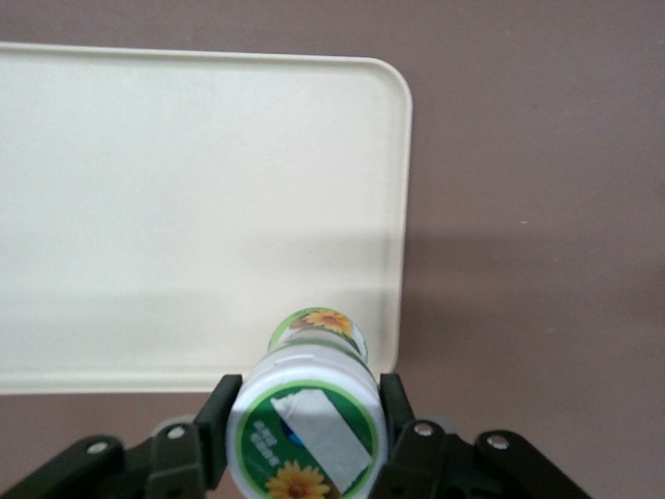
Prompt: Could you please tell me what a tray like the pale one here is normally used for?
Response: It is normally used for holding or carrying items.

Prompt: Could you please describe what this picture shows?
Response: A black gripper holds a white container with a green label picturing a yellow flower, near the corner of a cream-coloured tray on a brownish surface.

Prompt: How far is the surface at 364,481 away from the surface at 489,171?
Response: About 0.266 meters, straight-line.

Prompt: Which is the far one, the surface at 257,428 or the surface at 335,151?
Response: The farther one is the surface at 335,151.

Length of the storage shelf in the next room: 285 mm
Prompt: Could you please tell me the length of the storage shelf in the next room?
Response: 285 mm

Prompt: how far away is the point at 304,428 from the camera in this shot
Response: Its depth is about 0.127 meters.

